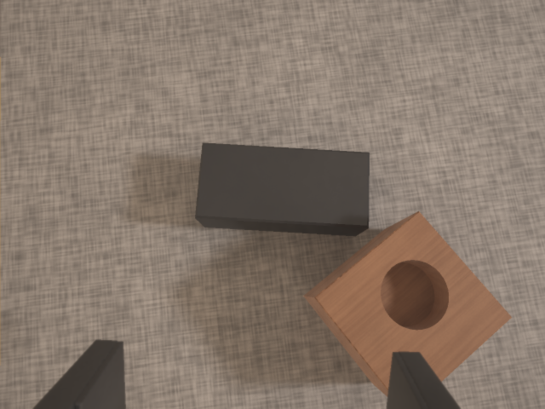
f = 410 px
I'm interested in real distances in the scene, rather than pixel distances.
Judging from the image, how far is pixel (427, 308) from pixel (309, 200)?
0.078 m
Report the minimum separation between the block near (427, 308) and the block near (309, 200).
0.008 m
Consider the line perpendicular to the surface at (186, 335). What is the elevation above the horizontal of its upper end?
90 deg
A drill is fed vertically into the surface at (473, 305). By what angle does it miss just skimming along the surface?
90 deg
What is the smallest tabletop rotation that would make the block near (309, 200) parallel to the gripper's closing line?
1 deg
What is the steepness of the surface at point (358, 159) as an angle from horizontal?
0 deg
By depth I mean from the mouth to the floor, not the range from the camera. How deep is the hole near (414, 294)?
0.016 m
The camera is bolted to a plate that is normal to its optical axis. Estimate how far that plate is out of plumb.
78 deg
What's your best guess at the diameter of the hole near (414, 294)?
0.031 m
